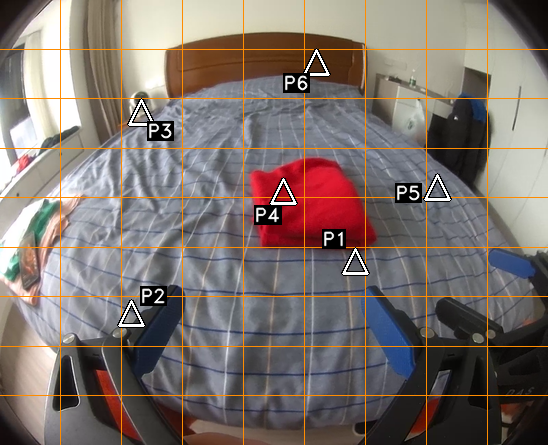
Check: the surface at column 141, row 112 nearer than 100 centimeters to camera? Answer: no
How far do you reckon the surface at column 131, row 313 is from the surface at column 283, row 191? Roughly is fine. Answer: 32 centimeters
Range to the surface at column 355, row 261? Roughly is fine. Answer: 29 centimeters
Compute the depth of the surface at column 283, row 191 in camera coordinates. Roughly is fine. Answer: 37 centimeters
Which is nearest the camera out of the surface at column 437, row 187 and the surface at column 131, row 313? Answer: the surface at column 131, row 313
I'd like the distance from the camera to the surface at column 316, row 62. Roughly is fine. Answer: 137 centimeters
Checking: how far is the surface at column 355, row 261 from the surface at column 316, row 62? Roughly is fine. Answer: 183 centimeters
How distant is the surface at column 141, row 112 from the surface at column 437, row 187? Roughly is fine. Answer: 238 centimeters
